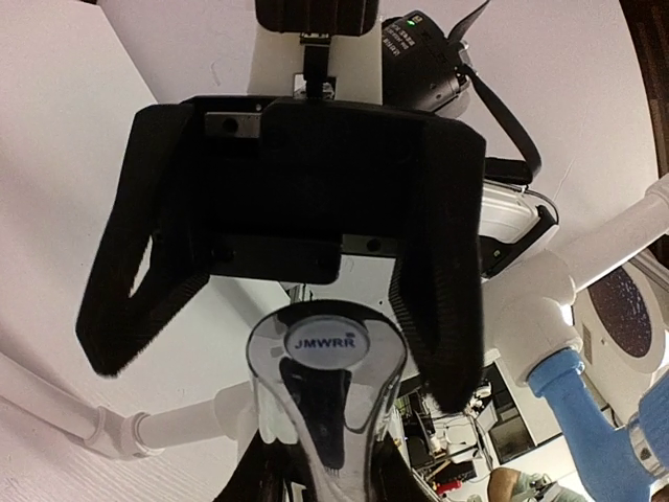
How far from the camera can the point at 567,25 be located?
1.651ft

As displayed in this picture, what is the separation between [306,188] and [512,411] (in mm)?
4852

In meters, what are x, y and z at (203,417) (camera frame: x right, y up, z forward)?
(-0.073, -0.104, 0.188)

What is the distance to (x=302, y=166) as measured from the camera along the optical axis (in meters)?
0.109

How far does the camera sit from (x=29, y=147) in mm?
256

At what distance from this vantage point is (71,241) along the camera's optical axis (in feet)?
0.903

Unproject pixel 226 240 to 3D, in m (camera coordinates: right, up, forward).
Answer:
(-0.034, 0.002, 0.120)

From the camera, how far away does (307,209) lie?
0.116m

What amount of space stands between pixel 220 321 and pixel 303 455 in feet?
1.370

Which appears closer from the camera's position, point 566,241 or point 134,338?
point 134,338

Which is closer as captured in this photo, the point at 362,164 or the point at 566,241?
the point at 362,164

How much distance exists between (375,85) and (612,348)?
14.046 ft

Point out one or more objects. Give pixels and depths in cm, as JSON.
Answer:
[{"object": "silver faucet", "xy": [324, 350], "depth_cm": 6.6}]

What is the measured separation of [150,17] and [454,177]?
26.87 inches

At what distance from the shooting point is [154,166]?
83 millimetres

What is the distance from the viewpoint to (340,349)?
66 millimetres

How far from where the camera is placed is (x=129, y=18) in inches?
19.89

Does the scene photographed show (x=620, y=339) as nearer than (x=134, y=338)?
No
